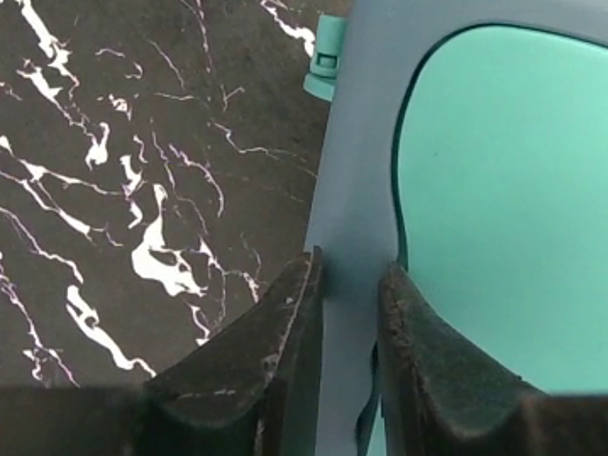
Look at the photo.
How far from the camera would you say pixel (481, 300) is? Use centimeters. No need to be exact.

~14 centimeters.

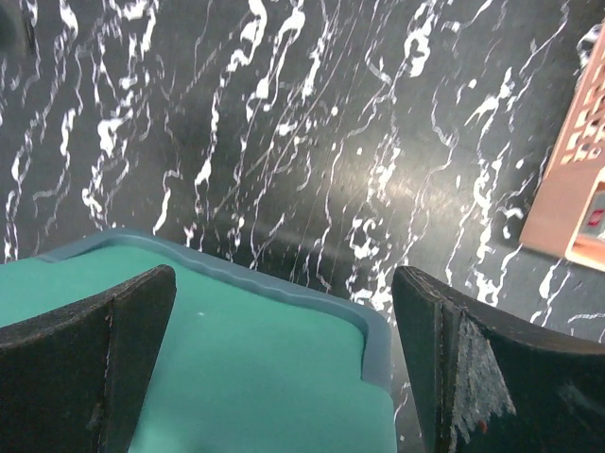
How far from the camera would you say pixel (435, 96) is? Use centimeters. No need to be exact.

~37 centimeters.

